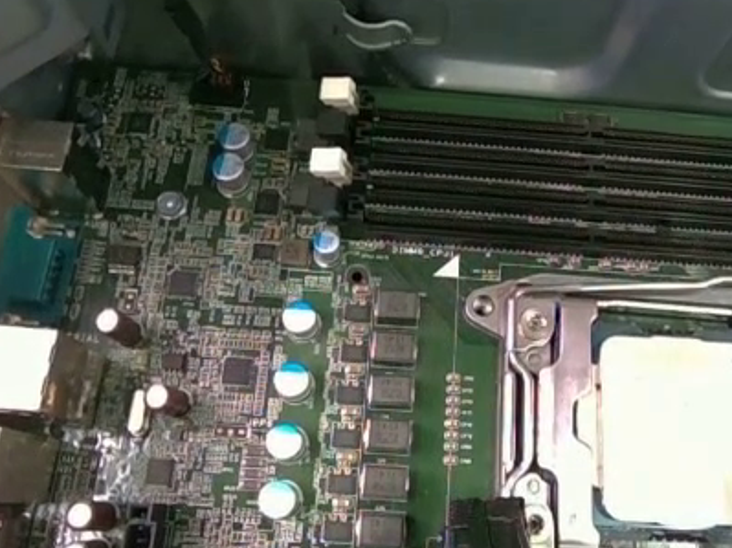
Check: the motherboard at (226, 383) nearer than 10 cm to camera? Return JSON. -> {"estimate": false}
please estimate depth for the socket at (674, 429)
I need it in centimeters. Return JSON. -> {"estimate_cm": 16.8}
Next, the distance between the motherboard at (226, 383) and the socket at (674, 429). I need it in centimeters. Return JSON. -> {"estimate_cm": 10.8}
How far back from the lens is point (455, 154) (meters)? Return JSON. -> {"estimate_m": 0.194}
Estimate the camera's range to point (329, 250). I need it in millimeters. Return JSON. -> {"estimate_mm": 183}
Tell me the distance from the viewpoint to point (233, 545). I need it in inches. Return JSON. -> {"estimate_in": 6.7}
